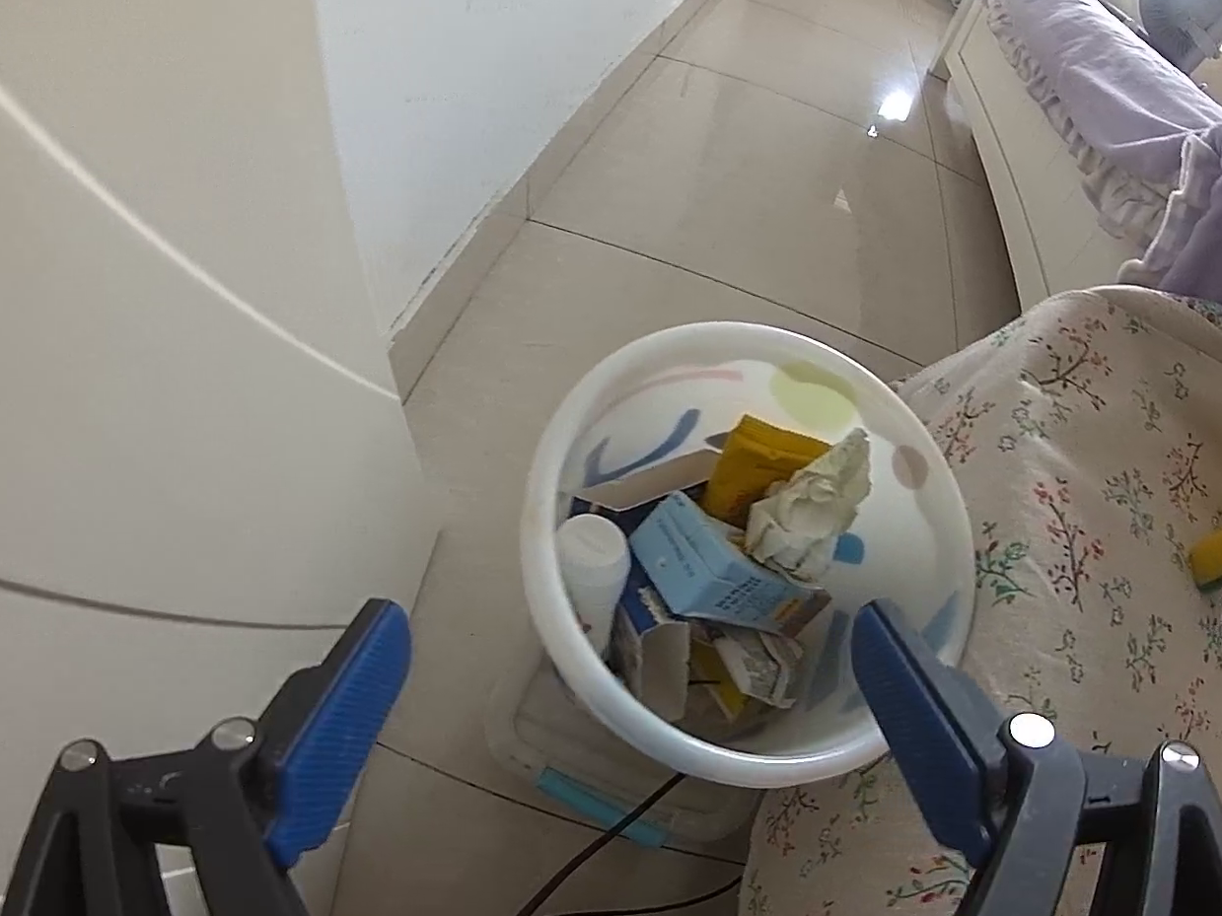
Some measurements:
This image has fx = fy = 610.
Judging from the image, the crumpled tissue located at column 811, row 506 is about 6.9 centimeters long.
From the camera's viewpoint, the farther of the yellow box located at column 753, row 458 and the blue carton located at column 703, row 565 is the yellow box.
For the crumpled tissue located at column 811, row 506 versus the white waste bin located at column 613, row 714, the deeper object is the crumpled tissue.
The depth of the white bottle located at column 591, row 554 is 26.1 centimeters.
Between the crumpled tissue located at column 811, row 506 and the blue carton located at column 703, row 565, the distance is 5.8 centimeters.
